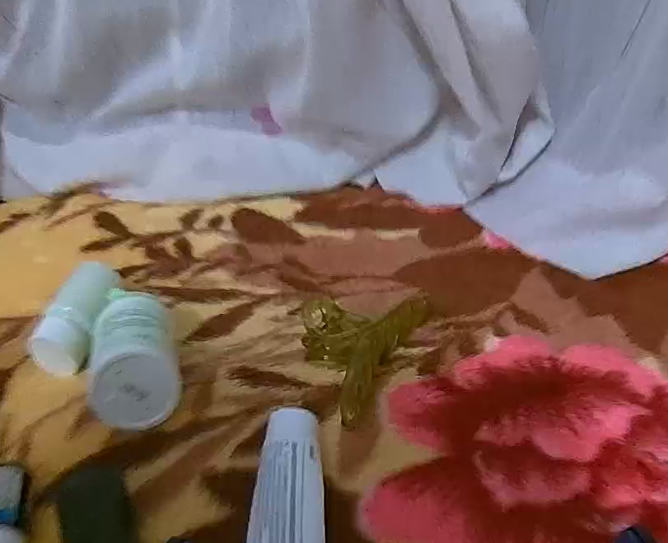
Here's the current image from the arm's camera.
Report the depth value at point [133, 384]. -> 0.220 metres.
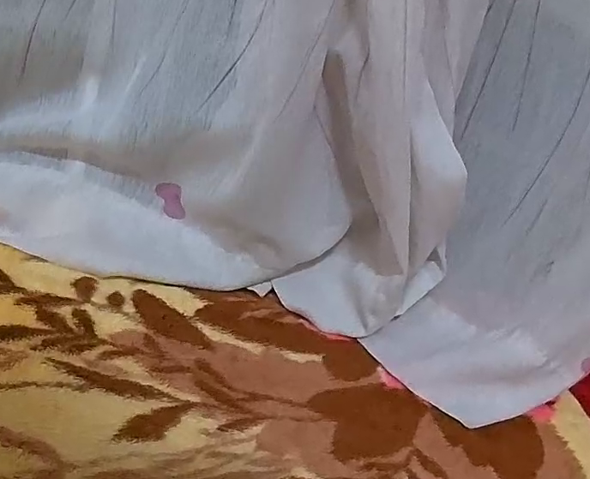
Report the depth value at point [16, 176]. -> 0.431 metres.
